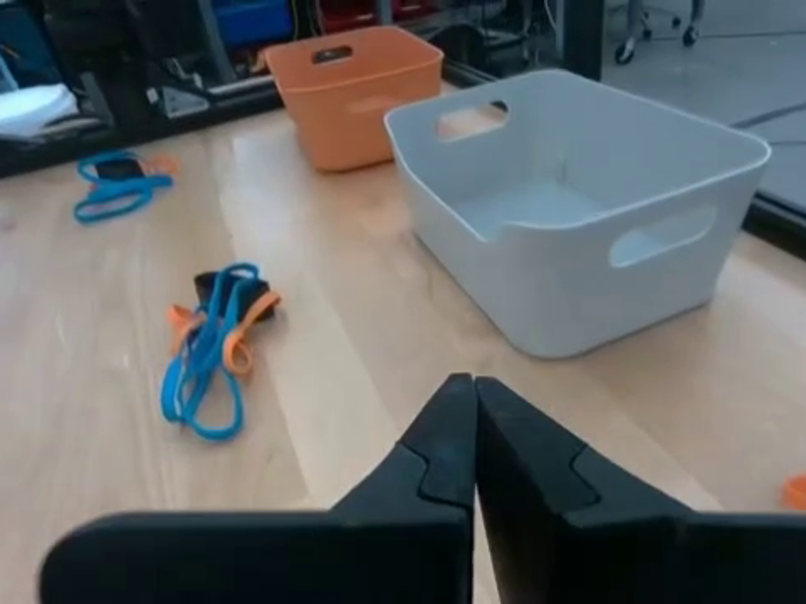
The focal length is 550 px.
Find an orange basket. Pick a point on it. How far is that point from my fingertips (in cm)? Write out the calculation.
Where the fingertips would meet: at (476, 397), depth ≈ 10.9 cm
Orange basket: at (385, 57), depth ≈ 61.2 cm
Ahead = object depth − fingertip depth = 61.2 − 10.9 = 50.3 cm
Right of the fingertips ≈ -5.4 cm
Down from the fingertips ≈ -29.7 cm
Total distance = √(ahead² + right² + down²) = √(50.3² + (-5.4)² + (-29.7)²) = 58.7 cm
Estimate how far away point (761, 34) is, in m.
3.59
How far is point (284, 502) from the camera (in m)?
0.23
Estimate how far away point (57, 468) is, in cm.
25.5
